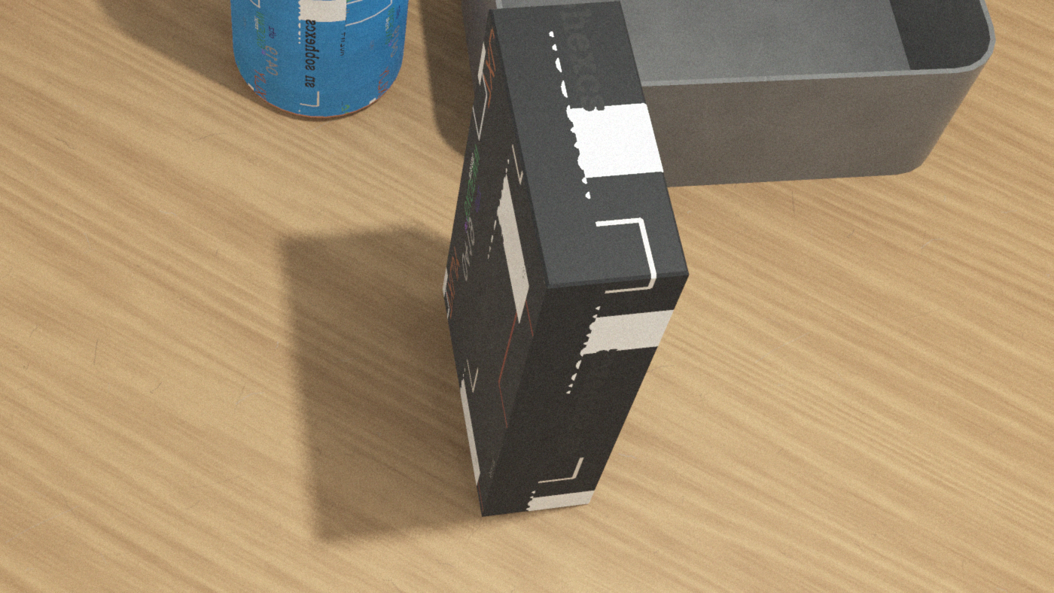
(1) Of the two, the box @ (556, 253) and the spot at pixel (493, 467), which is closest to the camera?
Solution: the box @ (556, 253)
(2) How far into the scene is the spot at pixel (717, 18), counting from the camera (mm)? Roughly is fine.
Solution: 665 mm
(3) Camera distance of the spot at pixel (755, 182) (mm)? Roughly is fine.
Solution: 632 mm
